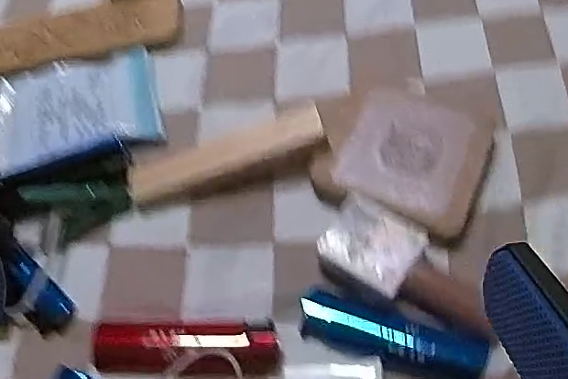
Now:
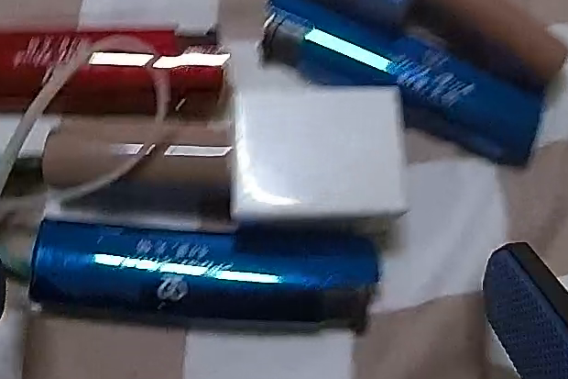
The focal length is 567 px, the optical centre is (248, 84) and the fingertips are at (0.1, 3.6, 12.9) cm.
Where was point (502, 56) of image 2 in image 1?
[461, 321]
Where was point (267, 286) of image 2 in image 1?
out of view
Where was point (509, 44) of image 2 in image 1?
[465, 315]
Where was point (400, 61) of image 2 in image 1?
[391, 330]
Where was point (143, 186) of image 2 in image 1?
out of view
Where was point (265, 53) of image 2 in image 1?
[303, 331]
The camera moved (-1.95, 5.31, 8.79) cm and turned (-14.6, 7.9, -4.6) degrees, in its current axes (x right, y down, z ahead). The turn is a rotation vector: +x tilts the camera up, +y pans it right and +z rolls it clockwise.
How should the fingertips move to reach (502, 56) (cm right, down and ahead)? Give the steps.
Match in image 1: (461, 321)
Lens distortion: noticeable, but triangulation still works here
Without the rotation = (461, 321) rotated by (14.6, -7.9, 4.6) degrees = (352, 170)
Shift in x = 352 - 502 = -150 px
Pixels from centre = 352 - 248 = 104 px
Depth = (focal length * move right - pixels from centre * move ahead) / shift = (567 * (-1.95) - 104 * 8.79) / (-150) = (-1105.65 - 914.16) / (-150) = -2019.81 / (-150) = 13.5 cm
Right of the camera ≈ 6.5 cm
Down from the camera ≈ -0.7 cm
From the fingertips = (right, down, depth) - fingertips = (6.5, -0.7, 13.5) - (0.1, 3.6, 12.9) = (6.4, -4.3, 0.6) cm
Between the fingers? no
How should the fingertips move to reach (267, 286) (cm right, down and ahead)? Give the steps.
Match in image 1: out of view, so can't triangulate
Depth ≈ 11.8 cm
Right of the camera ≈ 0.4 cm
Down from the camera ≈ 4.4 cm
From the fingertips = (right, down, depth) - fingertips = (0.4, 4.4, 11.8) - (0.1, 3.6, 12.9) = (0.3, 0.8, -1.1) cm
Between the fingers? yes
